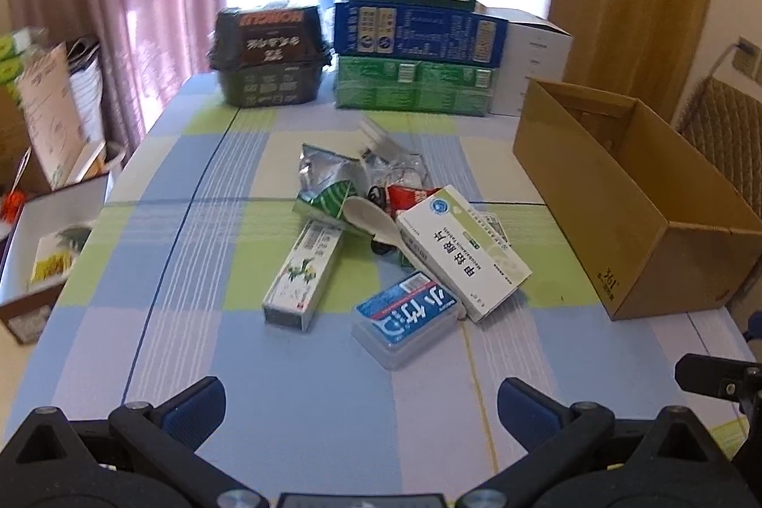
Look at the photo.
(1) If the arm reached for the image centre instead of the open cardboard box @ (636,207), which way would it need to shift to reach the open cardboard box @ (636,207), right or left?
Solution: right
(2) Say someone nudges the open cardboard box @ (636,207) straight away from the middle of the picture. Would it slide right or left?
Solution: right
(3) Rotating the image by a half turn, which half holds the open tray box @ (39,252), left or right?
Solution: right
